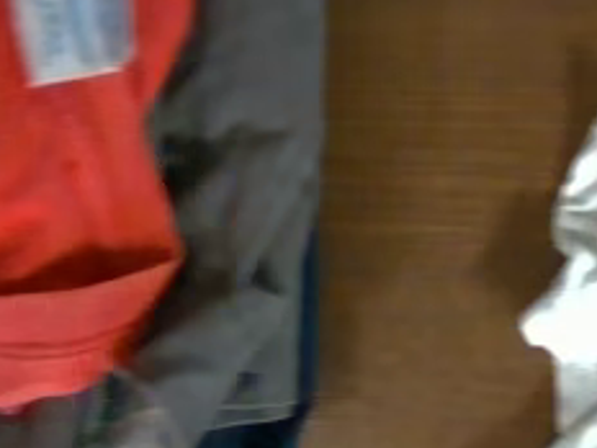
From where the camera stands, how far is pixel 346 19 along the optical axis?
1.091ft

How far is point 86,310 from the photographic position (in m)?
0.260

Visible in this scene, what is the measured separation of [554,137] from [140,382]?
0.559ft

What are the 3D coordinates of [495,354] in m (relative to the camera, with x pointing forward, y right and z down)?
(0.317, 0.076, 0.050)

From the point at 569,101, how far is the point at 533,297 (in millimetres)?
76

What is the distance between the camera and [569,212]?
293mm

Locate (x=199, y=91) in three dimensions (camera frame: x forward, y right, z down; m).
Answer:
(0.288, -0.030, -0.043)

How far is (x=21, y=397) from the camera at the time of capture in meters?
0.268

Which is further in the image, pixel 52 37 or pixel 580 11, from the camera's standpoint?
pixel 580 11

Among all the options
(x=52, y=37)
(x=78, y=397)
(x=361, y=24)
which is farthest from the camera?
(x=361, y=24)

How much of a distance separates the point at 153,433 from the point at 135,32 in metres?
0.122

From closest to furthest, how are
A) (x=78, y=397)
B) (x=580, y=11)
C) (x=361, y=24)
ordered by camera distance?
(x=78, y=397), (x=580, y=11), (x=361, y=24)

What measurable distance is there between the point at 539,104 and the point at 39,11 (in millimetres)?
169

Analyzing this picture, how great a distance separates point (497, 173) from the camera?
1.035 ft

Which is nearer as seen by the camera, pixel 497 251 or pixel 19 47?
pixel 19 47

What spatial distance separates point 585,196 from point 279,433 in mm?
139

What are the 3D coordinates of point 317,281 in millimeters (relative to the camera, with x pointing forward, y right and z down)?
(320, 8, 22)

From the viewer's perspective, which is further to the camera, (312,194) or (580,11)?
(580,11)

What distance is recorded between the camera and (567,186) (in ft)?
0.954

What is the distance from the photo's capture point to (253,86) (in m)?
0.282

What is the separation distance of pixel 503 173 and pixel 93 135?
0.476 ft

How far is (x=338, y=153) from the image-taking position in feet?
1.099

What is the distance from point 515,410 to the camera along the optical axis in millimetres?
315
